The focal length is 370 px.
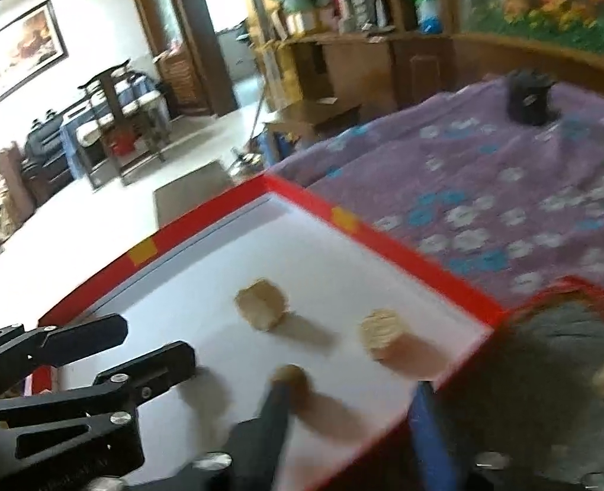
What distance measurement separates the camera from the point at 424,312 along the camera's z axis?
0.19 meters

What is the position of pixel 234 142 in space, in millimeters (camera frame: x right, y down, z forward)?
(-532, -809, 2750)

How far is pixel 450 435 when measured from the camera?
77 millimetres

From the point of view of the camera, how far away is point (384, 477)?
132 mm

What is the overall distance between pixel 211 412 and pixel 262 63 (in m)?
2.21

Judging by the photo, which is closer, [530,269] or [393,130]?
[530,269]

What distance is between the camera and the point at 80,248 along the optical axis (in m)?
2.15

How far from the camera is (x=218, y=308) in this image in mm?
244

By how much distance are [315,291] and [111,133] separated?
3.04 metres

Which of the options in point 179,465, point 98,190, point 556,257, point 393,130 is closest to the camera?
point 179,465

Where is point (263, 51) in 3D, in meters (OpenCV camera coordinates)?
(-0.251, -1.147, 1.937)

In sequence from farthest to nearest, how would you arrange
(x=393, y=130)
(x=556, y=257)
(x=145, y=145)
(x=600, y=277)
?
(x=145, y=145)
(x=393, y=130)
(x=556, y=257)
(x=600, y=277)

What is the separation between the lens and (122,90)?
273.2 centimetres

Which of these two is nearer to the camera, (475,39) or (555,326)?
(555,326)

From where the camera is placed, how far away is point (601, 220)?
221 millimetres

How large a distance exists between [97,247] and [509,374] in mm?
2363

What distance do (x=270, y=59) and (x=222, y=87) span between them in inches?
67.18

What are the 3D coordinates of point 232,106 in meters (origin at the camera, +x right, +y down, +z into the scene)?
(-0.743, -1.456, 3.574)

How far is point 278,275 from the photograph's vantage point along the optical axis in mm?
255

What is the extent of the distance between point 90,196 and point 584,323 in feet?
11.40

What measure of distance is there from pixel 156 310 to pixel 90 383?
0.250ft

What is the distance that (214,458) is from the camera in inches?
2.86

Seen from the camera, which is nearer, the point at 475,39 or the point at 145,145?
the point at 475,39
